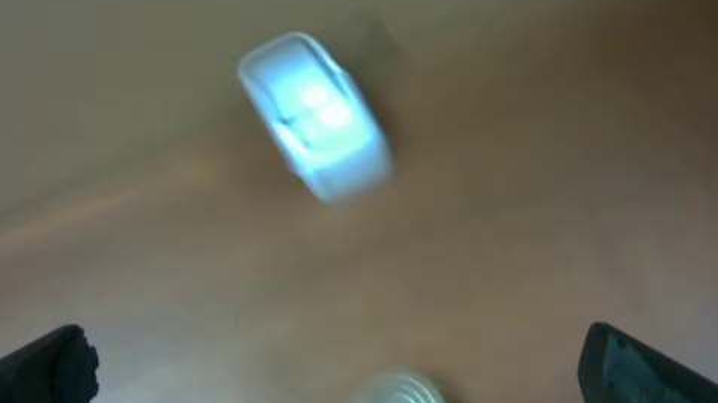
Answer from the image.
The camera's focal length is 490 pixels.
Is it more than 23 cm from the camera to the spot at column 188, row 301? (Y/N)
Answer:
Y.
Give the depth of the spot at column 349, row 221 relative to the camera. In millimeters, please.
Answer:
525 mm.
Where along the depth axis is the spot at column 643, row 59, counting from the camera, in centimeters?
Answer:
59.3 cm.
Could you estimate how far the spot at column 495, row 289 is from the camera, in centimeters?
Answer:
46.2 cm.
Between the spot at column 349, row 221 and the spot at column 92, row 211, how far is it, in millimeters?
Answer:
323 mm.
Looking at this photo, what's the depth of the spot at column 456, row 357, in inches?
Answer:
17.1 in.
